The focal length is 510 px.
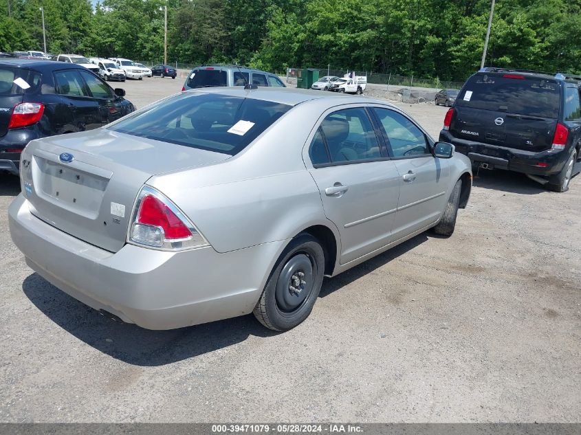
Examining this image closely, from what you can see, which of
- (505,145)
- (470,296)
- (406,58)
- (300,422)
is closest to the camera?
(300,422)

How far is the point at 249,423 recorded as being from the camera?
2.77 metres

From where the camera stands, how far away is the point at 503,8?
48.4m

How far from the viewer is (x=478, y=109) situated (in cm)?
894

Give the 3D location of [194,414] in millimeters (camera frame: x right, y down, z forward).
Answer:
(-526, 1086, 2799)

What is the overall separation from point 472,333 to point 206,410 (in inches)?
86.1

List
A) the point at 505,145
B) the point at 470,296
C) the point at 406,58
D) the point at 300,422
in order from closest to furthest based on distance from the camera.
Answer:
the point at 300,422
the point at 470,296
the point at 505,145
the point at 406,58

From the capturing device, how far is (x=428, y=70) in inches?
2138

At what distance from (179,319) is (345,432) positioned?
113 cm

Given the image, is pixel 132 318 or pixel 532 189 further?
pixel 532 189

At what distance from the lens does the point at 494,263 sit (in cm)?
552

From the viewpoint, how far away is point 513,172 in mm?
10711

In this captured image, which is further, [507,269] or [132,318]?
[507,269]

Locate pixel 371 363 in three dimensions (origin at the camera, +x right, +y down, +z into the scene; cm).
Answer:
(55, 99, 342)

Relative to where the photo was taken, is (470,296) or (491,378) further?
(470,296)

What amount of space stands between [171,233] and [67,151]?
3.45 ft

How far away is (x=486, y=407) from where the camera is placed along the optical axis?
3.06 m

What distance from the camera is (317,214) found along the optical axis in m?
3.58

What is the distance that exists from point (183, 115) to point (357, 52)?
57.4m

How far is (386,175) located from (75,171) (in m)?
2.49

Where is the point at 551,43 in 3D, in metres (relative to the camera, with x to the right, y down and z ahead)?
(23.09, -15.38, 44.94)

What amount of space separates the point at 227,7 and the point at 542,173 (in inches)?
2929

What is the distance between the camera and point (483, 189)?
29.9 feet
